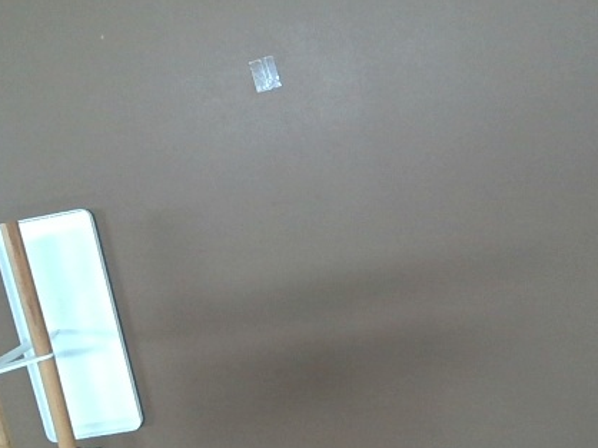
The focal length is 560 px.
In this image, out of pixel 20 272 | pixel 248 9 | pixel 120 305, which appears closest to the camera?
pixel 20 272

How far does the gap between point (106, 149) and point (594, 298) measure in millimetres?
510

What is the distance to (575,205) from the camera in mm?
540

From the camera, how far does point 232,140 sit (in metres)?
0.550

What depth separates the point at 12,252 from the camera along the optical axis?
0.466 metres

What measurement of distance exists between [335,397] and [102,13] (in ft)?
1.465

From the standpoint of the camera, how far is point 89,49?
1.795ft

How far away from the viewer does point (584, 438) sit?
563 mm

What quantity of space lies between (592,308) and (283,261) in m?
0.315

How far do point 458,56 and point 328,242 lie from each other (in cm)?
21.6

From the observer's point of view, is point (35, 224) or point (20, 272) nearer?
point (20, 272)

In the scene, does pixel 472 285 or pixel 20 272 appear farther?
pixel 472 285

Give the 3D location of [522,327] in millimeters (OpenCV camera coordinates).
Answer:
(228, 105, 555)

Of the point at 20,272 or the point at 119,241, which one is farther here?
the point at 119,241

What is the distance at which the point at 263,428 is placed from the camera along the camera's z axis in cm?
57.9

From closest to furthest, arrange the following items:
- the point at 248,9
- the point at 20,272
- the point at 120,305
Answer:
the point at 20,272, the point at 248,9, the point at 120,305

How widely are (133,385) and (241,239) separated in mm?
194

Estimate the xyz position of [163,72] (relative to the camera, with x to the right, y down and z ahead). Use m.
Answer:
(-0.131, -0.147, 0.546)

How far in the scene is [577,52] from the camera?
1.723 feet

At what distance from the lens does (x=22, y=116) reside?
557 mm

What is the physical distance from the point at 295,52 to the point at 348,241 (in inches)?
7.45

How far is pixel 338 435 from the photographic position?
0.576 metres

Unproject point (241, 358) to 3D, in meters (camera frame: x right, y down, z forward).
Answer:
(-0.060, 0.140, 0.572)
